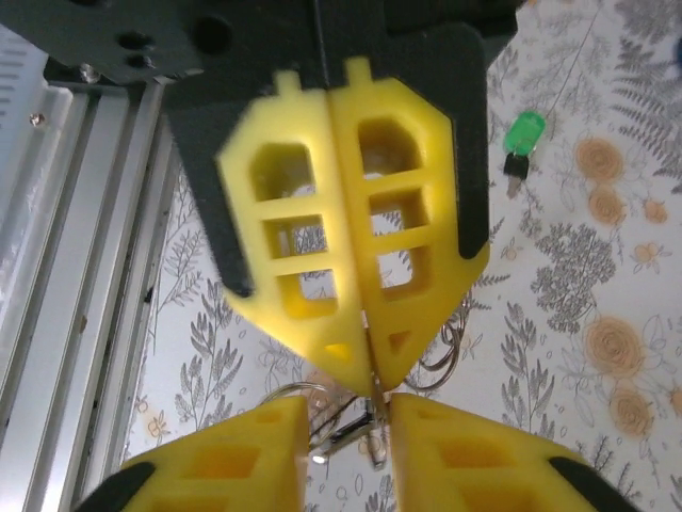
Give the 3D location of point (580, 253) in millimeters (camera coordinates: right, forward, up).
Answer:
(172, 301, 2)

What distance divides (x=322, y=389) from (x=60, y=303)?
0.175m

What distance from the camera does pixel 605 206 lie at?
1.034 feet

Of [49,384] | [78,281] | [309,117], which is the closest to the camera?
[309,117]

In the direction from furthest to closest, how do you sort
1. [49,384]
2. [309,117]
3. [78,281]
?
[78,281] → [49,384] → [309,117]

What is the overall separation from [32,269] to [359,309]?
0.276 metres

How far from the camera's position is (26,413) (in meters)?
0.240

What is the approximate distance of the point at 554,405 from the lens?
0.265 metres

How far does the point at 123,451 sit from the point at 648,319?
0.352m

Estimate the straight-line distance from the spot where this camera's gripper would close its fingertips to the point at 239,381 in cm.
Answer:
17.9

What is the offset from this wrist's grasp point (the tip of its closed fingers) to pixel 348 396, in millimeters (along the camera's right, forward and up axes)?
(2, 163, -51)

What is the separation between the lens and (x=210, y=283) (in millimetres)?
273

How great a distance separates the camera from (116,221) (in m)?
0.282

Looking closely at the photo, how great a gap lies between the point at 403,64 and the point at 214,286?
0.762 ft

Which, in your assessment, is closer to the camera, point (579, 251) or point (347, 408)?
point (347, 408)

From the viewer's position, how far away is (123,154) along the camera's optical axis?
29.8cm

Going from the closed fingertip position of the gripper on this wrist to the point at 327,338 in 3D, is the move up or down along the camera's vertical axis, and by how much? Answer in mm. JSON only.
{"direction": "up", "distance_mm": 19}

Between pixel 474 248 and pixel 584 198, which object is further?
pixel 584 198

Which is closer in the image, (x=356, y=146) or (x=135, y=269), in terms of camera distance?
(x=356, y=146)

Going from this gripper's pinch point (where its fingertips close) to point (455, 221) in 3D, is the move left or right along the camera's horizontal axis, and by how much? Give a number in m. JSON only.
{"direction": "right", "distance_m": 0.019}

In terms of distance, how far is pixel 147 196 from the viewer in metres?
0.292

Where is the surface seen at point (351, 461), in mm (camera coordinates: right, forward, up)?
(4, 246, -122)

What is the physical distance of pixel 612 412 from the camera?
0.267 meters

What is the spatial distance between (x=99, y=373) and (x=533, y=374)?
0.275 meters

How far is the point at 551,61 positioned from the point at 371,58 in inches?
14.43

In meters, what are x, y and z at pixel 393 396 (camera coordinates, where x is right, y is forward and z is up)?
(0.010, 0.088, -0.030)

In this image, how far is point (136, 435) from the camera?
0.789 feet
